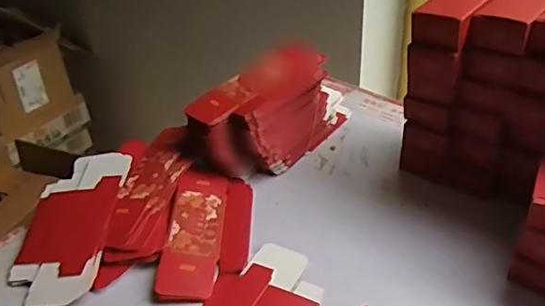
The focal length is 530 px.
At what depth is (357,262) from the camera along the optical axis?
491mm

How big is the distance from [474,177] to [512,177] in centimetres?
3.9

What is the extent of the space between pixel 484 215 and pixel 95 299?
38.0 centimetres

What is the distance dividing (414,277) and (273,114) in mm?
236

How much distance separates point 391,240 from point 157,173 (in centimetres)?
25.9

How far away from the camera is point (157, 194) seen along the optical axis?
562 mm

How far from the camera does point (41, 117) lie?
5.664ft

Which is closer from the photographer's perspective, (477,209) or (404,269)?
(404,269)

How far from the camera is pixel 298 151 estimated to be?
63.4cm

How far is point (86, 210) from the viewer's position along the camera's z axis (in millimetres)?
543

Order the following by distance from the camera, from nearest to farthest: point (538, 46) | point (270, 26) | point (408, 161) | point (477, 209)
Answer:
point (538, 46)
point (477, 209)
point (408, 161)
point (270, 26)

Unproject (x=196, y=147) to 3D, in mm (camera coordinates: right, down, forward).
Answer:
(-83, -5, 600)

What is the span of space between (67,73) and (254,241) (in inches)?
56.52

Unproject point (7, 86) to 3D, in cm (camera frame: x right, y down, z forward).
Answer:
(-73.8, -18.5, 155.6)

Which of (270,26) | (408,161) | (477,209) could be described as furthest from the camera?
(270,26)

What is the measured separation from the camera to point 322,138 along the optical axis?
663 millimetres

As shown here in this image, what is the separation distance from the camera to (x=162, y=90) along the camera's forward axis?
1.915m

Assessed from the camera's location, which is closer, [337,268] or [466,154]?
[337,268]

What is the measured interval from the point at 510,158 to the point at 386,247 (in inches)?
6.10

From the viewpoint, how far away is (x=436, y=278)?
473mm

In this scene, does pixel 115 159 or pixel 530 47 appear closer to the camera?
pixel 530 47

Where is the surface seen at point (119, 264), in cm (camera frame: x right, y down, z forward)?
(-14.3, 10.5, 51.1)

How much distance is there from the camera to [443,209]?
54.6cm
